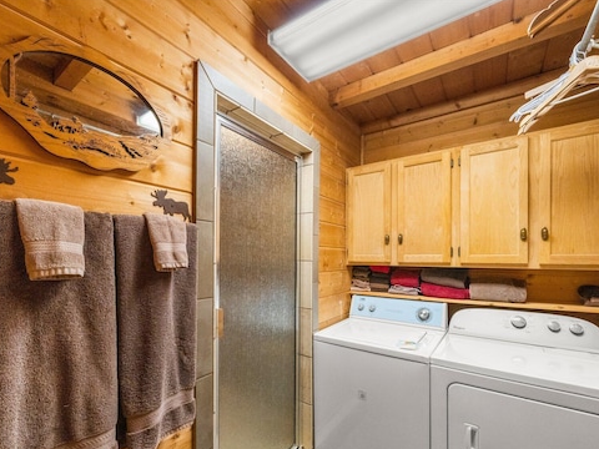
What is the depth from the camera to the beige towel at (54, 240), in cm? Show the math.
Opposite edges: (50, 201), (50, 280)
Physical size across the line of sight ≈ 18.3 cm
Size in the image = 280 - 201 = 79 px
Focal length ≈ 280 px
Distance from the camera = focal length · physical size / size in the image = 280 · 18.3 / 79 = 64.9 cm
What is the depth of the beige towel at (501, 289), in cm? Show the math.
Opposite edges: (468, 291), (527, 291)
Physical size across the line of sight ≈ 38.0 cm
Size in the image = 527 - 468 = 59 px
Distance from the camera = focal length · physical size / size in the image = 280 · 38.0 / 59 = 180.3 cm
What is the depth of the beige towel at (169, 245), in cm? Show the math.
Opposite edges: (162, 213), (173, 270)
Physical size across the line of sight ≈ 18.5 cm
Size in the image = √((173 - 162)² + (270 - 213)²) = 58 px
Distance from the camera = focal length · physical size / size in the image = 280 · 18.5 / 58 = 89.3 cm
